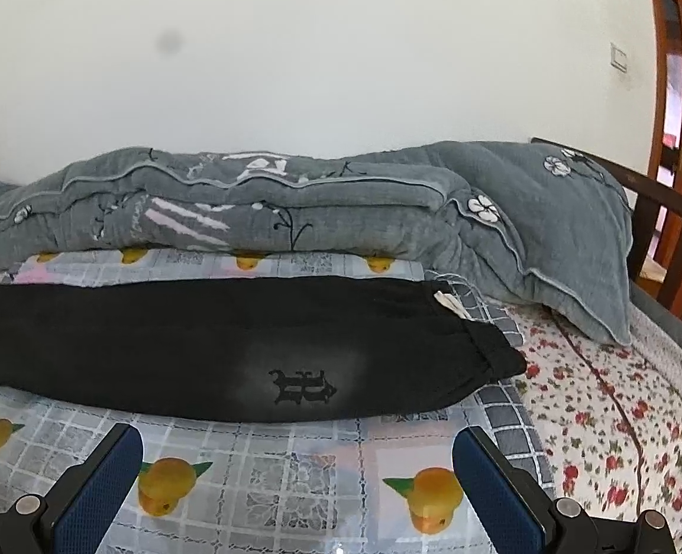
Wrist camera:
Question: Which one is deeper in the image, the surface at (442, 236) or the surface at (71, 376)?
Answer: The surface at (442, 236) is more distant.

Question: Is the surface at (422, 222) in front of the surface at (343, 547), as seen from the camera? Reply YES or NO.
Answer: NO

Question: Less than 11 centimeters between the lens and the surface at (238, 516)? Reply YES or NO.
Answer: NO

Question: Estimate how far the surface at (343, 547) lies from the surface at (238, 516) in the physical scene.
Answer: That's roughly 9.4 centimeters.

